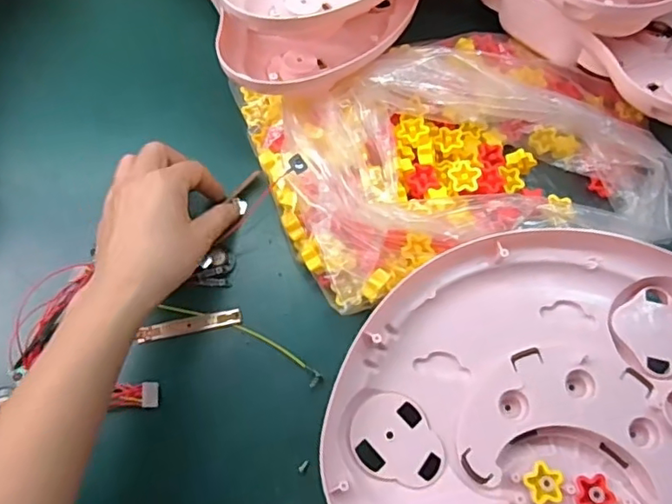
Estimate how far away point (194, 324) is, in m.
0.443
